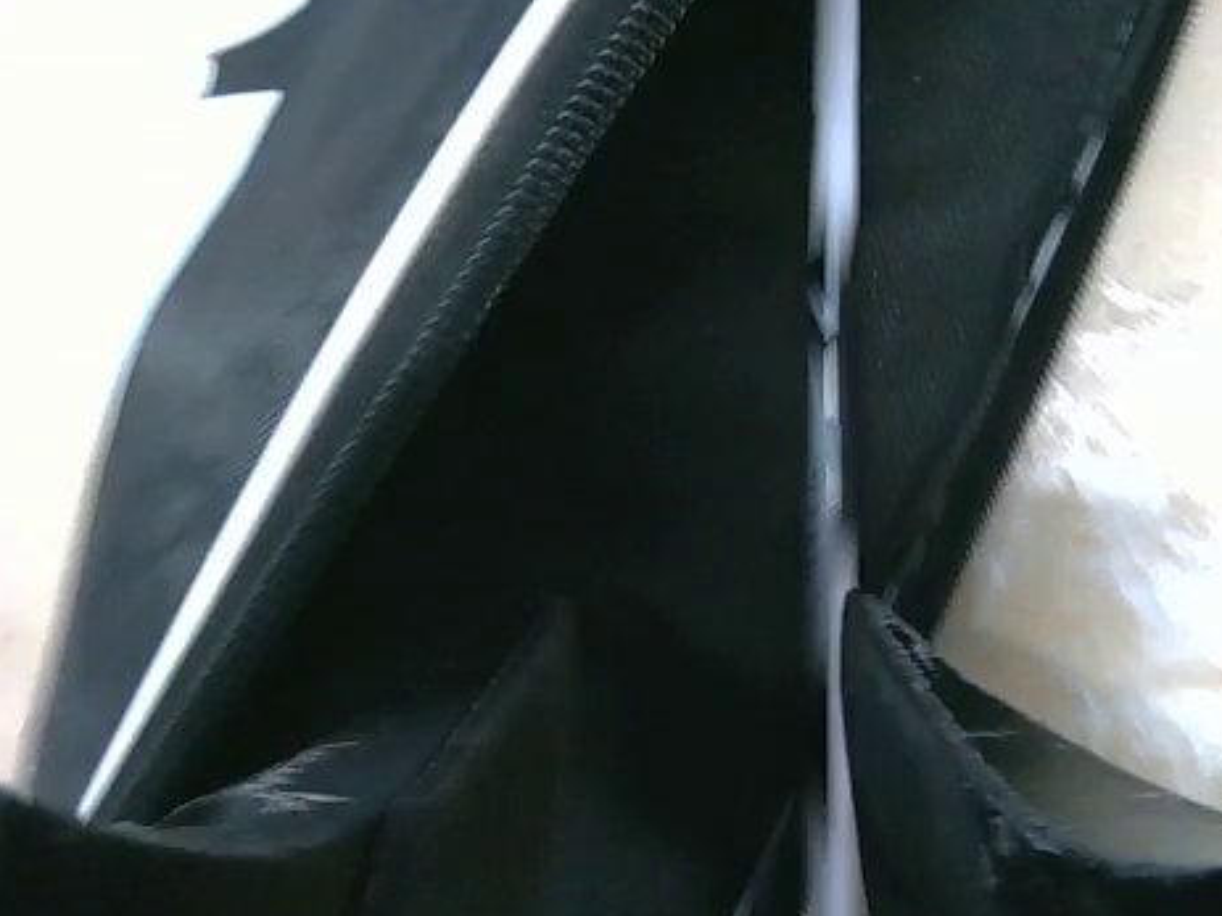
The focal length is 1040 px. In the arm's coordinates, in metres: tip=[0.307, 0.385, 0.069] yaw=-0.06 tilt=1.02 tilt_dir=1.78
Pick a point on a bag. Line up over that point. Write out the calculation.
Bag: at (423, 761)
Where the gripper would land: (746, 616)
Gap right in the image ~ 0.004 m
Gap up in the image ~ -0.010 m
Image right, in the arm's axes = (cos(yaw), sin(yaw)) = (cos(-0.06), sin(-0.06)) = (0.998, -0.060)
Image up, in the arm's axes = (-sin(yaw), cos(yaw)) = (0.060, 0.998)
Move = gap right * image right + gap up * image up = 0.004 * (0.998, -0.060) + (-0.010) * (0.060, 0.998) = (0.003, -0.010) m
New position = tip + move = (0.307, 0.385) + (0.003, -0.010) = (0.310, 0.375) m
Length of the move = sqrt(0.003**2 + (-0.010)**2) = 0.010 m
Lined up already (within 0.02 m)? 0.010 < 0.02, so yes
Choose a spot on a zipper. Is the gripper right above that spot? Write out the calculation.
Zipper: at (922, 571)
Where the gripper would land: (746, 616)
Gap right in the image ~ 0.024 m
Gap up in the image ~ 0.007 m
Image right, in the arm's axes = (cos(yaw), sin(yaw)) = (cos(-0.06), sin(-0.06)) = (0.998, -0.060)
Image up, in the arm's axes = (-sin(yaw), cos(yaw)) = (0.060, 0.998)
Move = gap right * image right + gap up * image up = 0.024 * (0.998, -0.060) + 0.007 * (0.060, 0.998) = (0.024, 0.006) m
New position = tip + move = (0.307, 0.385) + (0.024, 0.006) = (0.331, 0.391) m
Length of the move = sqrt(0.024**2 + 0.006**2) = 0.025 m
Lined up (within 0.02 m)? 0.025 >= 0.02, so no
